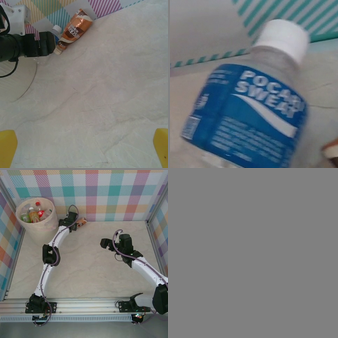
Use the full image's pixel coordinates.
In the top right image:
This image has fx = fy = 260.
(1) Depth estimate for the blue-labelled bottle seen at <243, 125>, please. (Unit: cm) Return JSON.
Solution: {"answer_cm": 12.2}
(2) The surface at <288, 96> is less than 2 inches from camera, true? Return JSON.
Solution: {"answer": false}
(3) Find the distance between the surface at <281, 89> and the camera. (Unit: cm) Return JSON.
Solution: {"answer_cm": 13.1}
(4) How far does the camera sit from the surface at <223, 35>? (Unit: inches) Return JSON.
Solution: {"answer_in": 8.2}
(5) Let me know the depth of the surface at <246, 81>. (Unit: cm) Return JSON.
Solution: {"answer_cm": 12.8}
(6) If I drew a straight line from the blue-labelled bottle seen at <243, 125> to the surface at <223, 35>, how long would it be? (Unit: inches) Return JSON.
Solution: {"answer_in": 4.2}
